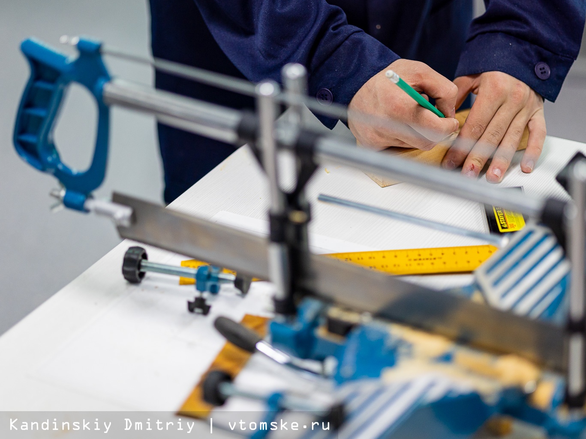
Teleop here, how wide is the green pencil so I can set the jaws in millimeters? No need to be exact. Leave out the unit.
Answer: 8
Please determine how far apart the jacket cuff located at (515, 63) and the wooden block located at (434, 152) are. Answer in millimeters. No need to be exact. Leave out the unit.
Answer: 139
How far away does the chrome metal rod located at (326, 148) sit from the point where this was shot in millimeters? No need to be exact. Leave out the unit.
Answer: 792
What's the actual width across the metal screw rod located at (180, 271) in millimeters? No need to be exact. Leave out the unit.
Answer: 9
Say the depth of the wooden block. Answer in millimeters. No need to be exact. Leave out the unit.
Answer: 1127
